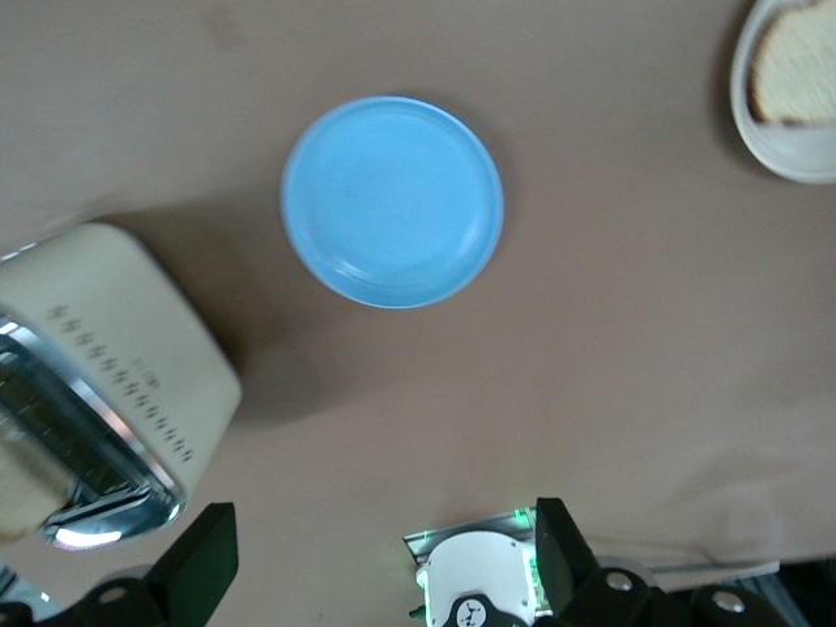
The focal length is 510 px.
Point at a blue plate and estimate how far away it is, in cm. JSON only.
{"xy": [393, 190], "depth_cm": 47.0}
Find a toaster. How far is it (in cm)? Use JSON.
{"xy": [120, 385], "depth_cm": 40.1}
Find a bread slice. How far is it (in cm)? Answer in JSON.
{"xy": [793, 65], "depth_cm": 40.9}
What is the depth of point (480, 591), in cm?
64.3
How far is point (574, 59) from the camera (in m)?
0.421
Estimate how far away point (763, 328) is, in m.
0.548
